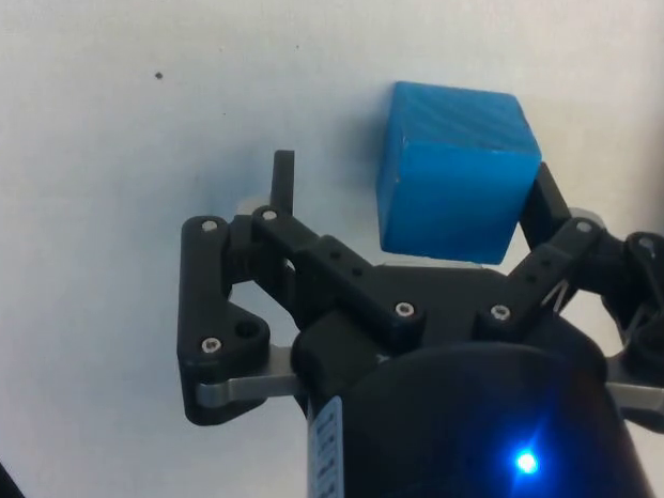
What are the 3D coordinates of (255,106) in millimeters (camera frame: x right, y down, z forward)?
(-32, -59, 269)

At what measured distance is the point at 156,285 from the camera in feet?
1.079

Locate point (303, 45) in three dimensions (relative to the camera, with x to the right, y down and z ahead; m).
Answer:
(-0.011, -0.079, 0.253)

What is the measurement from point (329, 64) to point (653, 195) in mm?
157

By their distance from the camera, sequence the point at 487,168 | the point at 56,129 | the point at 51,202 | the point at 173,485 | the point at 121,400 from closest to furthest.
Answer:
the point at 487,168 → the point at 56,129 → the point at 51,202 → the point at 121,400 → the point at 173,485

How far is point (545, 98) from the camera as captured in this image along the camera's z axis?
26.7 cm

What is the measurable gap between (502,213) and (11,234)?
22.5 centimetres

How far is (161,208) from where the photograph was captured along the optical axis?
0.985 ft

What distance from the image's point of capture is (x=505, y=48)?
0.254m

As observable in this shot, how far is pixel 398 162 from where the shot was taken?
0.234 m

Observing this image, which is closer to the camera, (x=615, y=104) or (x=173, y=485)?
(x=615, y=104)

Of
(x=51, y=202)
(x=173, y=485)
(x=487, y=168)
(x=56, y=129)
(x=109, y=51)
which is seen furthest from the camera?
(x=173, y=485)

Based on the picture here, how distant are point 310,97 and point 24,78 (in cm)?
11.4

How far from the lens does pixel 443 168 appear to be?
0.230 m

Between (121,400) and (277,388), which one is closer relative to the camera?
(277,388)

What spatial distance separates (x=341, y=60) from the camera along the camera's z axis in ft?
0.842

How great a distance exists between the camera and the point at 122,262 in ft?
1.050

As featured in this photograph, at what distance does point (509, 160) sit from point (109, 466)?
33.5 centimetres

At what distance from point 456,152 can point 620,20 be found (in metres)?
0.086

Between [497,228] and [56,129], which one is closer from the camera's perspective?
[497,228]

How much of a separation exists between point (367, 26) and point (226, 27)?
53 mm

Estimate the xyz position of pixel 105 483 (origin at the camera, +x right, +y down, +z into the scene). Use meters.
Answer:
(-0.153, 0.158, 0.438)

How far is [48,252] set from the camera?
1.038ft
